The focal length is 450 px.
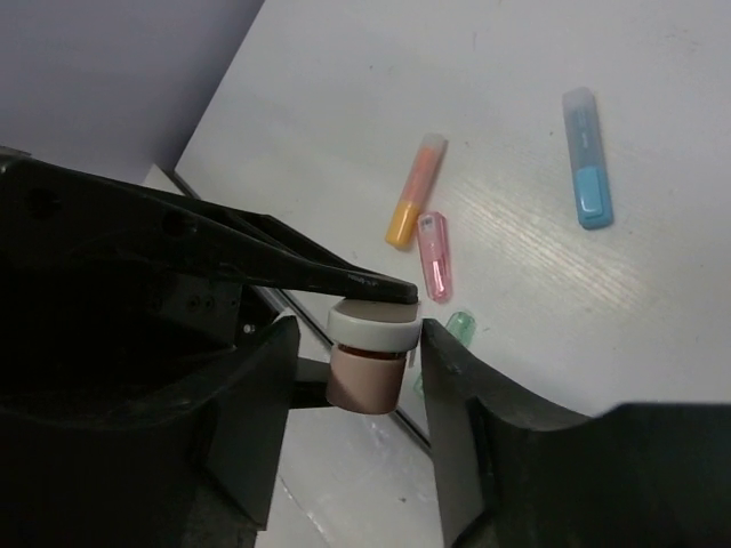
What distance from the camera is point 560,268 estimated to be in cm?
36.3

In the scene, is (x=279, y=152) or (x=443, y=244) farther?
(x=279, y=152)

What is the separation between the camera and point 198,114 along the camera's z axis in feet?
2.40

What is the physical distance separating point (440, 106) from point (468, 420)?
0.43 meters

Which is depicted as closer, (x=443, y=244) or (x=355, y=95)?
(x=443, y=244)

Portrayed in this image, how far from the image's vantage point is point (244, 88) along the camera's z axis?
639 millimetres

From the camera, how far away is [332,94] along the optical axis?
0.54m

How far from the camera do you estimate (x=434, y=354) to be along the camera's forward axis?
0.11m

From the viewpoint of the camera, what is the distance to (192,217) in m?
0.13

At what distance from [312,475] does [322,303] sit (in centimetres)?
17.8

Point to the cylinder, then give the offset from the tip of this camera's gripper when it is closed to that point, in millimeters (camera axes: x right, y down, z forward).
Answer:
[368,368], offset (4, 8, -22)

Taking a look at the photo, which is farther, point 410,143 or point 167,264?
point 410,143

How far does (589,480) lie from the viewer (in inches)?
1.58

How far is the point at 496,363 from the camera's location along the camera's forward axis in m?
0.38

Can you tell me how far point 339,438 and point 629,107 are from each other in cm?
39.1

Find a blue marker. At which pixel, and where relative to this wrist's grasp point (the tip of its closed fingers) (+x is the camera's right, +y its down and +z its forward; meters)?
(588,160), offset (0.175, -0.106, 0.203)

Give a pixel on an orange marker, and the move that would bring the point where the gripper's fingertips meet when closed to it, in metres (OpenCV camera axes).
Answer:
(414,192), offset (0.043, -0.095, 0.286)

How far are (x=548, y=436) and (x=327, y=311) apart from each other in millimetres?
451

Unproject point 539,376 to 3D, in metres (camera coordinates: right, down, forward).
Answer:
(0.131, 0.084, 0.357)

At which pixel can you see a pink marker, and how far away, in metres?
(434, 257), 0.414 metres

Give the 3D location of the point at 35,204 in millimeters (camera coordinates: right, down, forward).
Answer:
(-82, -16, 107)
